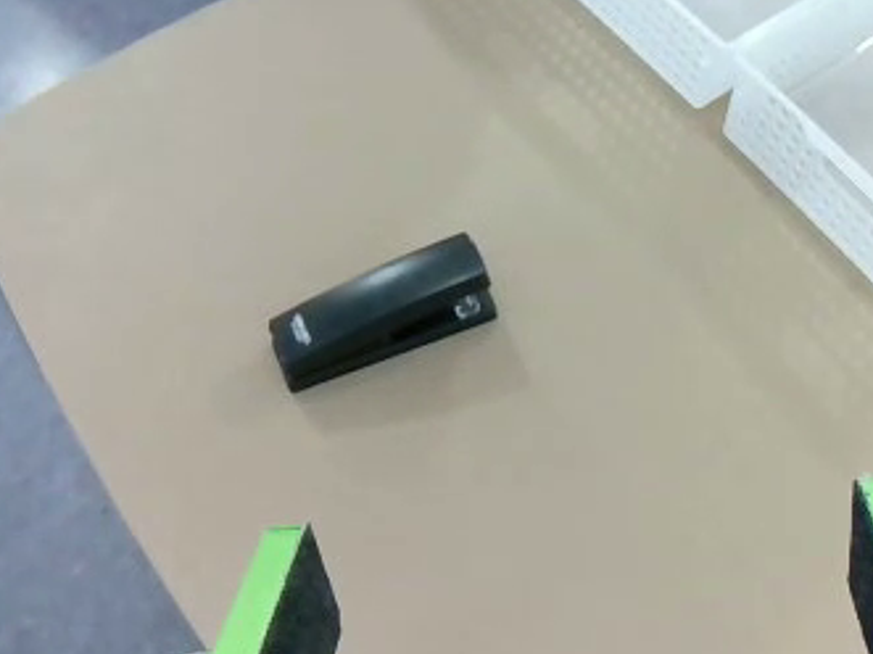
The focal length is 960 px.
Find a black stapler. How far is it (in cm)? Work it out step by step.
Pixel: (420, 299)
Endpoints: (275, 352), (487, 272)
Size in pixels = sqrt((487 - 275)^2 + (352 - 272)^2) = 227 px
Physical size ≈ 11.5 cm
Distance = focal length * physical size / size in pixels = 960 * 11.5 / 227 = 48.6 cm
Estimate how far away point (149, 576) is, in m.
1.277
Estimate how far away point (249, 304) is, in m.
0.517
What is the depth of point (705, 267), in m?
0.557
